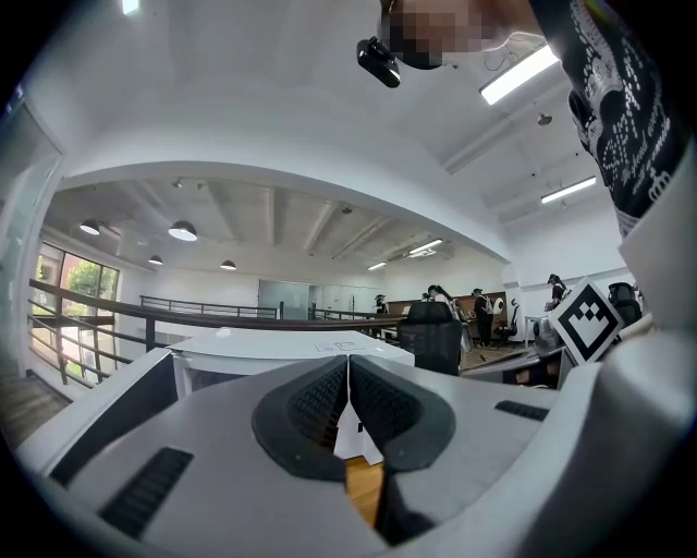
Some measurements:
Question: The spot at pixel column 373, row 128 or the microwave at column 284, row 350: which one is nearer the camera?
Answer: the microwave at column 284, row 350

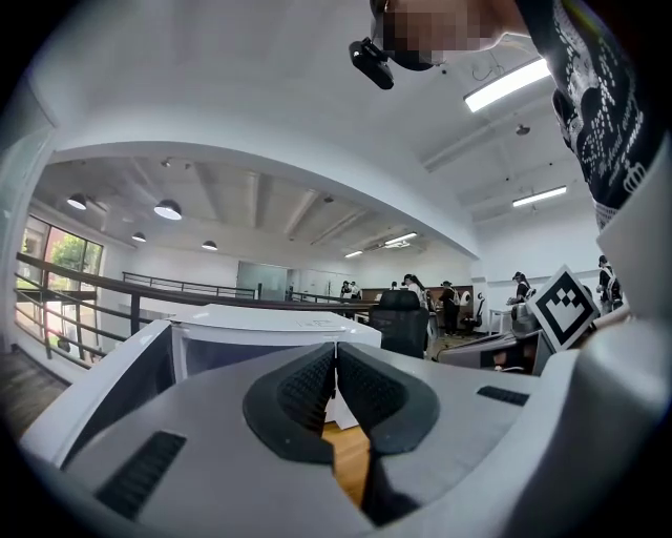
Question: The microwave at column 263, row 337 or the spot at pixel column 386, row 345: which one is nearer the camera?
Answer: the microwave at column 263, row 337

